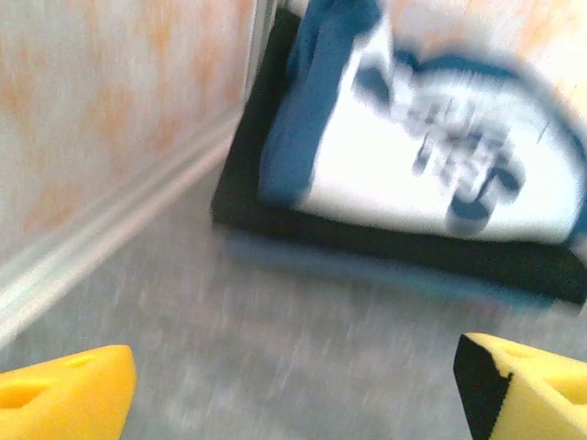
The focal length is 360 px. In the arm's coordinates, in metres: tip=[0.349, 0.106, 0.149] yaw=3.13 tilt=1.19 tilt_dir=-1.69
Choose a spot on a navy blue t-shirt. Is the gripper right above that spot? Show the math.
Navy blue t-shirt: at (440, 155)
Going straight down, the gripper lands: below the picture
Offset right in the picture ≈ 0.102 m
Offset up in the picture ≈ 0.145 m
Picture right, in the arm's axes = (cos(yaw), sin(yaw)) = (cos(3.13), sin(3.13)) = (-1.000, 0.012)
Picture up, in the arm's axes = (-sin(yaw), cos(yaw)) = (-0.012, -1.000)
Move = offset right × picture right + offset up × picture up = 0.102 × (-1.000, 0.012) + 0.145 × (-0.012, -1.000) = (-0.104, -0.144) m
Target = tip + move = (0.349, 0.106) + (-0.104, -0.144) = (0.245, -0.038) m
Distance to move = √((-0.104)² + (-0.144)²) = 0.178 m
Lined up (within 0.02 m)? 0.178 ≥ 0.02, so no
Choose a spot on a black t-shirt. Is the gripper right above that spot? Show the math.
Black t-shirt: at (384, 246)
Going straight down, the gripper lands: below the picture
Offset right in the picture ≈ 0.077 m
Offset up in the picture ≈ 0.104 m
Picture right, in the arm's axes = (cos(yaw), sin(yaw)) = (cos(3.13), sin(3.13)) = (-1.000, 0.012)
Picture up, in the arm's axes = (-sin(yaw), cos(yaw)) = (-0.012, -1.000)
Move = offset right × picture right + offset up × picture up = 0.077 × (-1.000, 0.012) + 0.104 × (-0.012, -1.000) = (-0.078, -0.103) m
Target = tip + move = (0.349, 0.106) + (-0.078, -0.103) = (0.271, 0.003) m
Distance to move = √((-0.078)² + (-0.103)²) = 0.129 m
Lined up (within 0.02 m)? 0.129 ≥ 0.02, so no
